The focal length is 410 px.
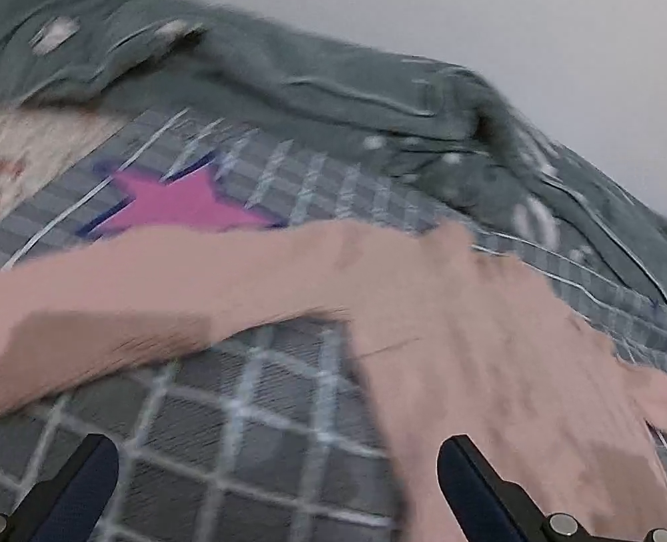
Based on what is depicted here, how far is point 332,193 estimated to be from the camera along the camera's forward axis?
439 millimetres

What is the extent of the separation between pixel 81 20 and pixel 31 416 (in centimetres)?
58.6

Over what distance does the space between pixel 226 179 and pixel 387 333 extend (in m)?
0.22

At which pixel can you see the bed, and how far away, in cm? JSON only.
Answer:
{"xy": [219, 529], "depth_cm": 14.6}

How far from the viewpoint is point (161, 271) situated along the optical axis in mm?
232

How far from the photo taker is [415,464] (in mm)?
189

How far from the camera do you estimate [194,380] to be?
0.19 m

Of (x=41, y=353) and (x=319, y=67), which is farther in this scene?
(x=319, y=67)

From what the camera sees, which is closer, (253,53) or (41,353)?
(41,353)

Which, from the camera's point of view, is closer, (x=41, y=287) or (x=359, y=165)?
(x=41, y=287)

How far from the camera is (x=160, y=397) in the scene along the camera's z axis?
178mm

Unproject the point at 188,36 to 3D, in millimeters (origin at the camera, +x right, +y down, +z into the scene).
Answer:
(-166, -299, 429)

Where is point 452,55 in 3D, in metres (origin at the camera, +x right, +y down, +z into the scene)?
(0.277, -0.485, 0.805)

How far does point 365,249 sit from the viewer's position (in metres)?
0.36

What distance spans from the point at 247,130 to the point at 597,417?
47.9 cm

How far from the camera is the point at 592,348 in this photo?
0.41 metres

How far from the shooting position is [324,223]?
0.37 meters

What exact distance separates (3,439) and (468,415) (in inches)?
10.20
